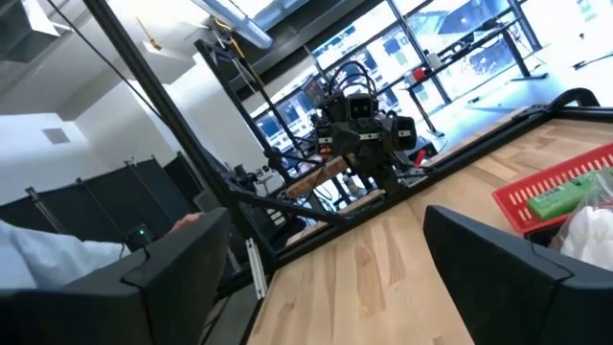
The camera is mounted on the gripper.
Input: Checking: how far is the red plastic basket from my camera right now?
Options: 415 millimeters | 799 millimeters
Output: 415 millimeters
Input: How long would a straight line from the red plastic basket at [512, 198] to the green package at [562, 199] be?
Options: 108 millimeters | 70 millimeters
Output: 70 millimeters
